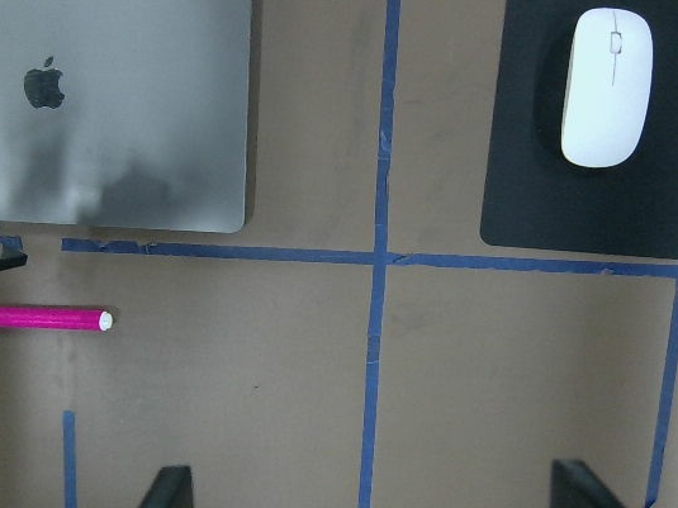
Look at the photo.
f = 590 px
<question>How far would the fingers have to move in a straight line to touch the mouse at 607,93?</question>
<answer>Around 0.368m to the mouse at 607,93.</answer>
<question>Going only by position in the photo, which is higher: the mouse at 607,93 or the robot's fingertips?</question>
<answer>In the photo, the mouse at 607,93 appears higher than the robot's fingertips.</answer>
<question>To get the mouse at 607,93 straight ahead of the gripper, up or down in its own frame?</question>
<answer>Move up.</answer>
